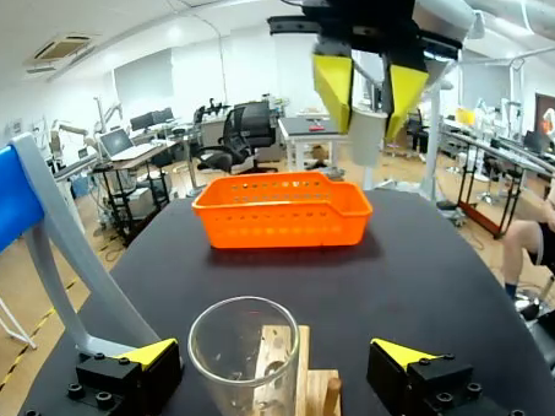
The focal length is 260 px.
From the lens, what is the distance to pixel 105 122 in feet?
8.05

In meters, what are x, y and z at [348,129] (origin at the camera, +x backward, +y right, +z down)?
(-0.113, 0.032, -0.037)

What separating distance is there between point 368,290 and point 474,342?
0.556 ft

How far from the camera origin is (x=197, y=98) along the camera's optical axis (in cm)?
495.5

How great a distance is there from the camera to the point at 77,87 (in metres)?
3.81

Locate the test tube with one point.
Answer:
(244, 365)

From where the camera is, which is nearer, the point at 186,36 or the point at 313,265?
the point at 313,265

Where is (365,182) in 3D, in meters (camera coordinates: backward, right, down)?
(-1.899, 0.666, -0.209)

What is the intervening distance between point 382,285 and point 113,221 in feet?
8.92

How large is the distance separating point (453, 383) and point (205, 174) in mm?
3573

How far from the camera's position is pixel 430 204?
1.886 feet

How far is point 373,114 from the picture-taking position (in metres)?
0.10

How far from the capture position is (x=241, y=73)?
180.63 inches

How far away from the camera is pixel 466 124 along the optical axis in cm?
356.1

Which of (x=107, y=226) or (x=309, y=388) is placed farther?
(x=107, y=226)

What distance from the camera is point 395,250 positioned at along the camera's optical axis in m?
0.41

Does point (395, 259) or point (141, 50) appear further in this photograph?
point (141, 50)

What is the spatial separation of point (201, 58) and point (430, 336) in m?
5.70
